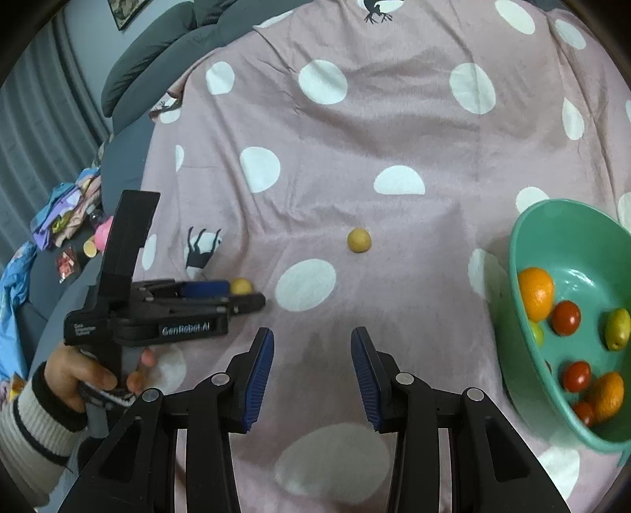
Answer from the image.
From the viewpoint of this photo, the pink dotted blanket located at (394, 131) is 267 millimetres away.
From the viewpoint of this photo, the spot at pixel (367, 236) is 256 millimetres away.
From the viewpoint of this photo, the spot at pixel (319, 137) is 311 millimetres away.
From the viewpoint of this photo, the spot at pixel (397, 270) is 232 millimetres away.
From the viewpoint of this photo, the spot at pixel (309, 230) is 312 millimetres away.
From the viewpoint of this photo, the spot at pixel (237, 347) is 224 millimetres away.
